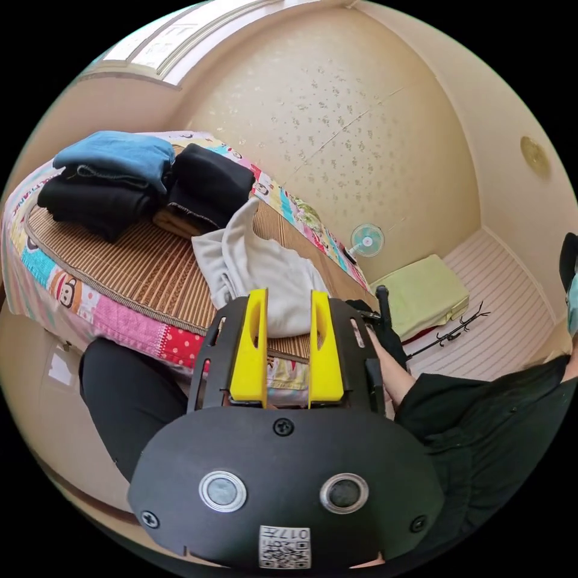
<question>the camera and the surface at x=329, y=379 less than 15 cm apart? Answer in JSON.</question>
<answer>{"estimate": true}</answer>
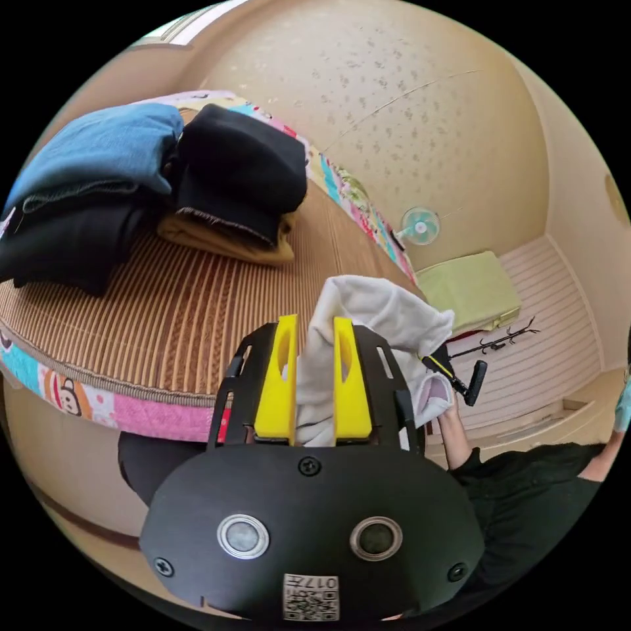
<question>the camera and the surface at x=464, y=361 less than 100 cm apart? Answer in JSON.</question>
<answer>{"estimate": false}</answer>
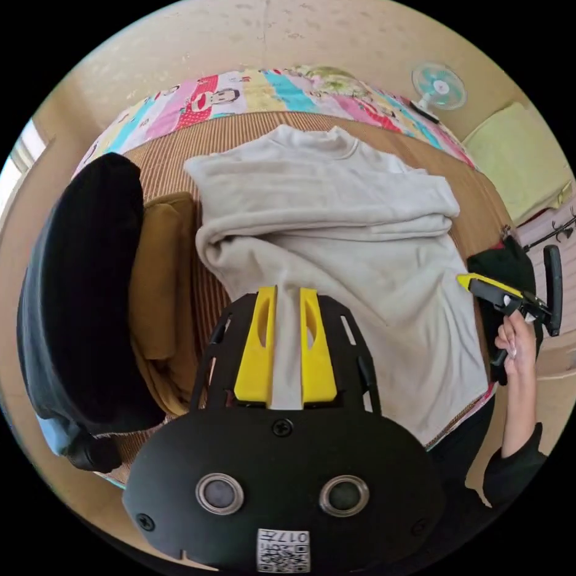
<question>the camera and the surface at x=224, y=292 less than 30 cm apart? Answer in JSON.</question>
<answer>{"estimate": true}</answer>
